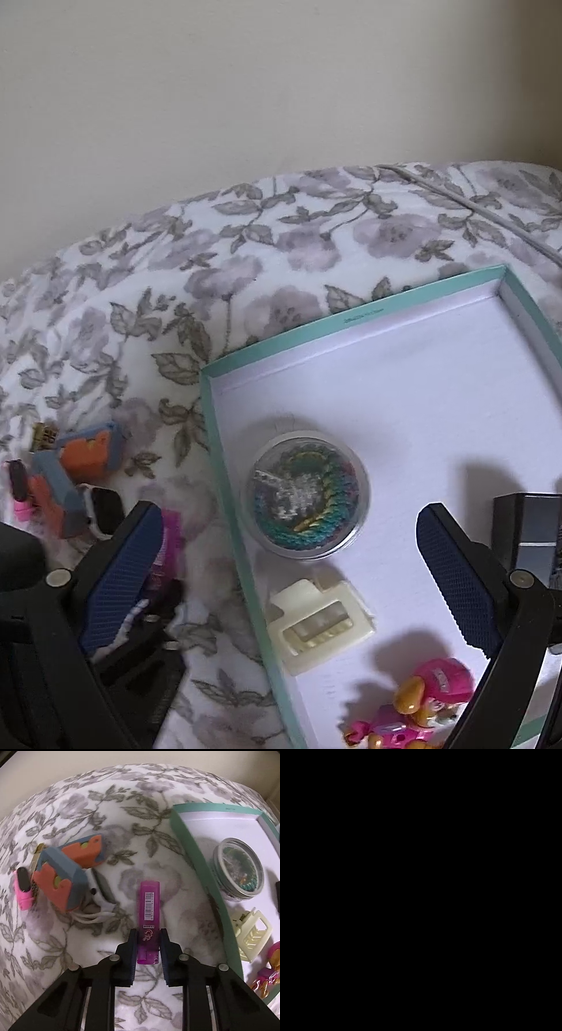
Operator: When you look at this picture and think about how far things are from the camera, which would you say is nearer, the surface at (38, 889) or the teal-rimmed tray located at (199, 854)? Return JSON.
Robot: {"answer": "teal-rimmed tray located at (199, 854)"}
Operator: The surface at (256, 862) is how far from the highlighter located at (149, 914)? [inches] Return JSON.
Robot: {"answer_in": 5.4}
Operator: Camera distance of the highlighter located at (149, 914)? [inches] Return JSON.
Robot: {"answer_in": 4.7}
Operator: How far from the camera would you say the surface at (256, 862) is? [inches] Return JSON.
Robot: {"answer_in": 4.1}
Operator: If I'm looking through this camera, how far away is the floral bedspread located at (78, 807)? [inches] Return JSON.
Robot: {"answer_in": 7.0}
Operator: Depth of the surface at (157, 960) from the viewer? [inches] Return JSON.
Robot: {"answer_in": 4.4}
